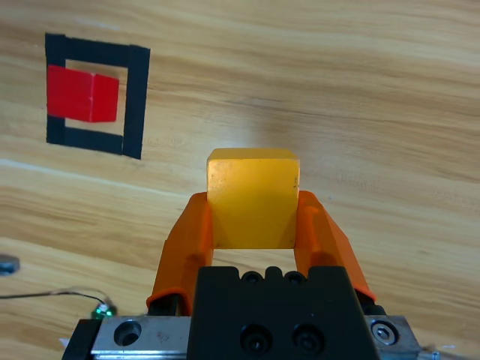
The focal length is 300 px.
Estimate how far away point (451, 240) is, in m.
0.269
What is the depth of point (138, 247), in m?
0.313
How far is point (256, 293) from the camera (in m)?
0.075
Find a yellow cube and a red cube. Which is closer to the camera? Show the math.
Yellow cube: at (252, 191), depth ≈ 13.0 cm
Red cube: at (79, 95), depth ≈ 23.8 cm
Depths: 13.0 < 23.8
Closer to the camera: yellow cube
